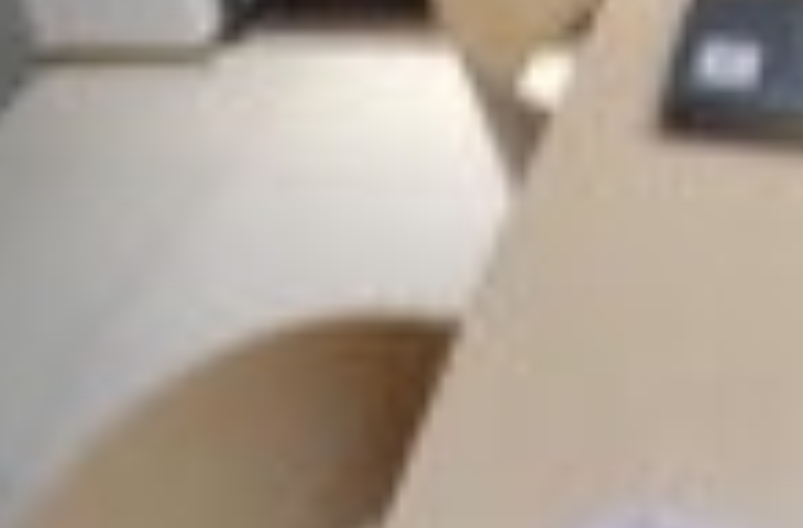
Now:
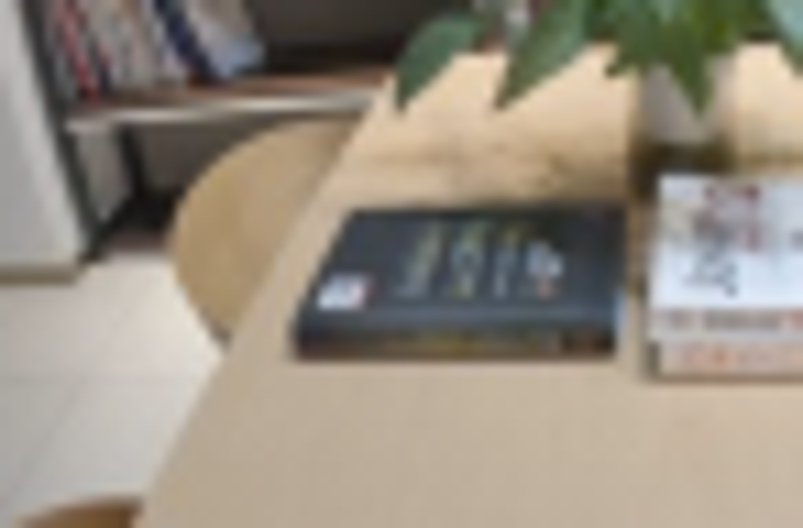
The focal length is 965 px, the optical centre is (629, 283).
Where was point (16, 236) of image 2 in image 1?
[147, 12]
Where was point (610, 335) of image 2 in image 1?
out of view
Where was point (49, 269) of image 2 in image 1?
[181, 49]
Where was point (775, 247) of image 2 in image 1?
out of view
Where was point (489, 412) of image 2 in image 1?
out of view
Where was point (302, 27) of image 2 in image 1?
out of view
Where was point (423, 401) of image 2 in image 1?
out of view
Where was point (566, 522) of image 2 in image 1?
out of view
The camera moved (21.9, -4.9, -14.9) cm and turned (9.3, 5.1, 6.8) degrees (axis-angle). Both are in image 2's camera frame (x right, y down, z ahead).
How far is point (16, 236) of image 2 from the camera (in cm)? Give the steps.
In image 1: (147, 12)
Lens distortion: too large to triangulate
Estimated depth ≈ 223.3 cm
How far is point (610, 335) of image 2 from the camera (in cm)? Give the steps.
In image 1: out of view, so can't triangulate
Estimated depth ≈ 68.8 cm
